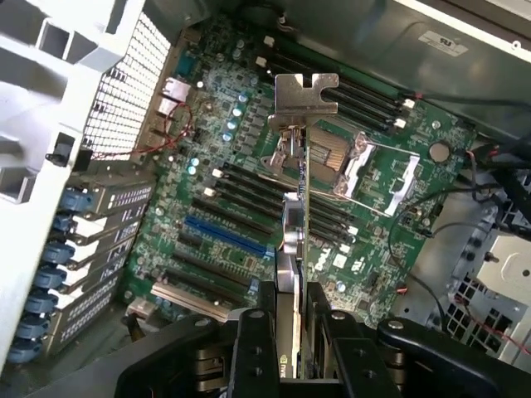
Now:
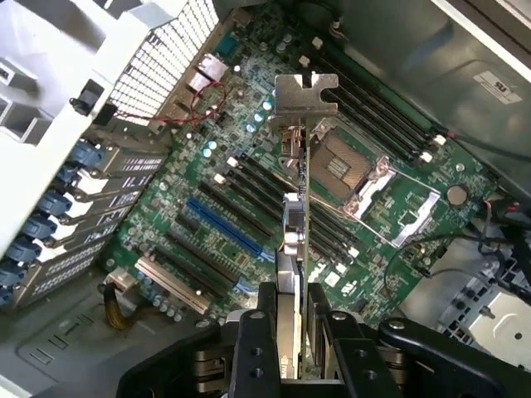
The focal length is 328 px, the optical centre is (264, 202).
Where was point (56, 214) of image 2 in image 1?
[62, 262]
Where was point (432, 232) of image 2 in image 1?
[424, 193]
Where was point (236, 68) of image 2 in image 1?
[199, 84]
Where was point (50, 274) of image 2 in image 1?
[72, 318]
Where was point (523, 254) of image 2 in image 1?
[518, 193]
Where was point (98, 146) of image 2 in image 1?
[85, 190]
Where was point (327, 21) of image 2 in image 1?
[273, 18]
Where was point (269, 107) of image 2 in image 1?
[239, 113]
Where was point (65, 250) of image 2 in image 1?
[82, 293]
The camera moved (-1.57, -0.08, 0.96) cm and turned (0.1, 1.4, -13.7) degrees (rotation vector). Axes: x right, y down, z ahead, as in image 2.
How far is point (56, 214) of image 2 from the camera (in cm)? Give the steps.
Match in image 1: (62, 262)
Lens distortion: small
Corrected for the turn = (62, 262) rotated by (-0.1, -1.4, 13.7) degrees = (42, 212)
Disparity in x = 42 - 56 = -14 px
Pixels from centre = 42 - 264 = -222 px
Depth = (focal length × move right - pixels from centre × move ahead) / disparity = (328 × (-1.57) - (-222) × 0.96) / (-14) = (-514.96 - (-213.12)) / (-14) = -301.84 / (-14) = 21.6 cm
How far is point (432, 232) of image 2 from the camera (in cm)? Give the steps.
Match in image 1: (424, 193)
Lens distortion: small
Corrected for the turn = (424, 193) rotated by (-0.1, -1.4, 13.7) degrees = (412, 230)
Disparity in x = 412 - 432 = -20 px
Pixels from centre = 412 - 264 = 148 px
Depth = (focal length × move right - pixels from centre × move ahead) / disparity = (328 × (-1.57) - 148 × 0.96) / (-20) = (-514.96 - 142.08) / (-20) = -657.04 / (-20) = 32.9 cm
